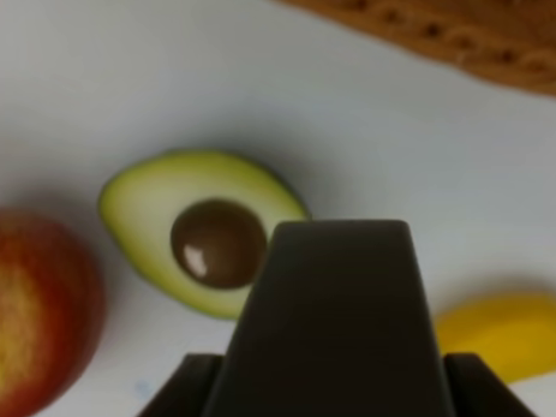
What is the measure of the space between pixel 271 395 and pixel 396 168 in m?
0.224

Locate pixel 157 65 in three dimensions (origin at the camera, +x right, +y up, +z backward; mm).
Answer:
(-50, 59, -305)

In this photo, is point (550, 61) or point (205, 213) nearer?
point (550, 61)

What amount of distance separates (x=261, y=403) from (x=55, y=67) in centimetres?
24.8

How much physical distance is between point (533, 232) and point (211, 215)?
0.140m

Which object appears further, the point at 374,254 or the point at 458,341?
the point at 458,341

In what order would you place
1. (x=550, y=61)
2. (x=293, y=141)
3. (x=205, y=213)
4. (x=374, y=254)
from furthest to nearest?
(x=293, y=141)
(x=205, y=213)
(x=550, y=61)
(x=374, y=254)

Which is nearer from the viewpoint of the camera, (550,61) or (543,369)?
(550,61)

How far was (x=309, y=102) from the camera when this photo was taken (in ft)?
0.998

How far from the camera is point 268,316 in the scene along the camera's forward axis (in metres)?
0.115

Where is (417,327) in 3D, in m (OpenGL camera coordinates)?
(0.021, -0.018, -0.110)

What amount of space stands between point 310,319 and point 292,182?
198 millimetres

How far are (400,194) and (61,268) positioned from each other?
0.140m

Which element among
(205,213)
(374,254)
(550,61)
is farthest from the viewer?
(205,213)

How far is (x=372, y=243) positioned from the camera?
0.481 feet

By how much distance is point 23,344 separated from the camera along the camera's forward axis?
0.842 ft

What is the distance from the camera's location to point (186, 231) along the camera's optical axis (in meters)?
0.270

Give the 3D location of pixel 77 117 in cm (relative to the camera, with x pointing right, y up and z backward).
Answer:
(-8.4, 3.8, -31.0)

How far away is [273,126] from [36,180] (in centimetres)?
10.3

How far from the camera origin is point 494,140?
0.993 ft

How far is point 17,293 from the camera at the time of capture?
0.830 feet

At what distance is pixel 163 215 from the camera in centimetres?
28.0

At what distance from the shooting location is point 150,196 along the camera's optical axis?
0.279 metres
